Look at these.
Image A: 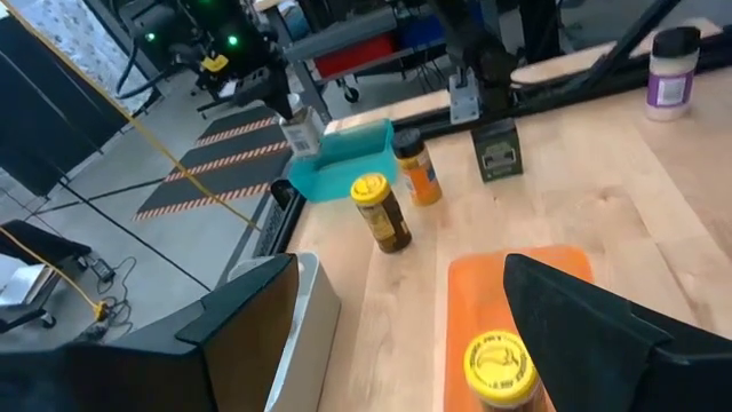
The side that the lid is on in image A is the right.
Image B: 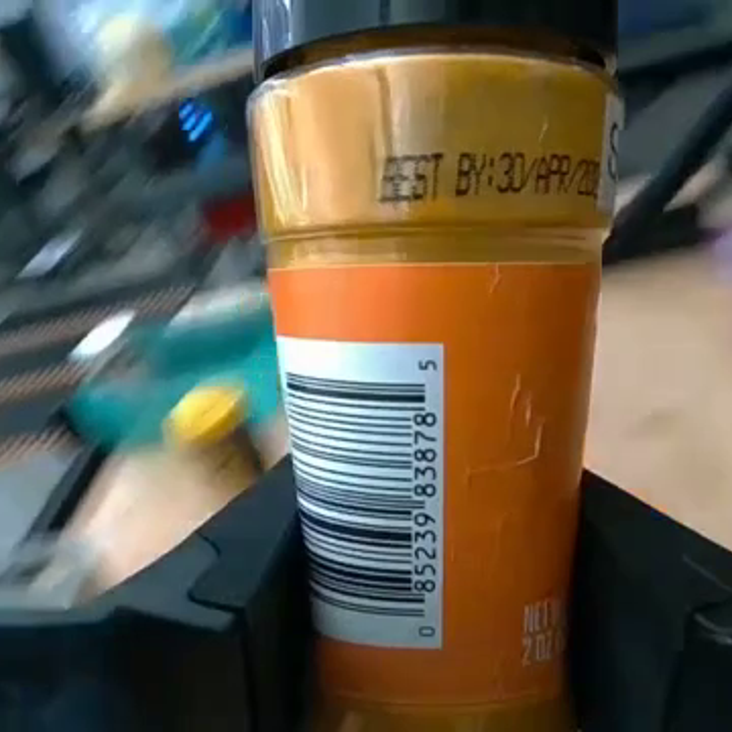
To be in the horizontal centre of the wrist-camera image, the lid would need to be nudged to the right.
